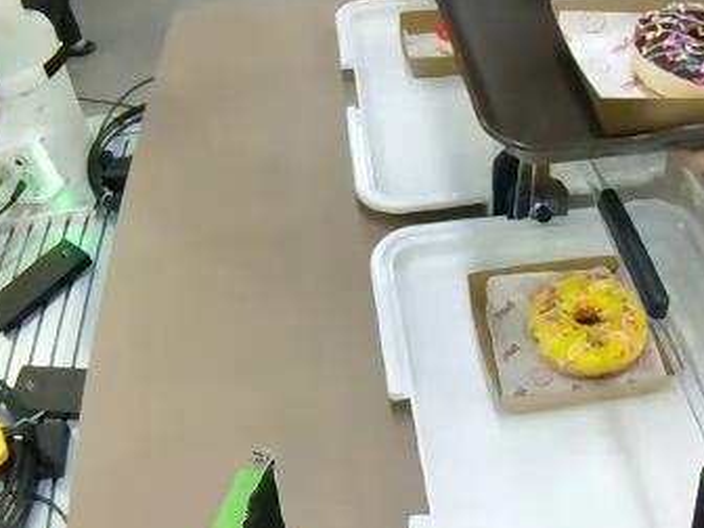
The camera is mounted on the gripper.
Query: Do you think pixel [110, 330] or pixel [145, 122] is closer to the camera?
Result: Pixel [110, 330].
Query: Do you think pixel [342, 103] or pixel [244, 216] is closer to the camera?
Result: Pixel [244, 216].
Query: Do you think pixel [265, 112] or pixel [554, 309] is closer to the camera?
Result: Pixel [554, 309].
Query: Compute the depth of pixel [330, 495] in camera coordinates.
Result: Approx. 53 cm.
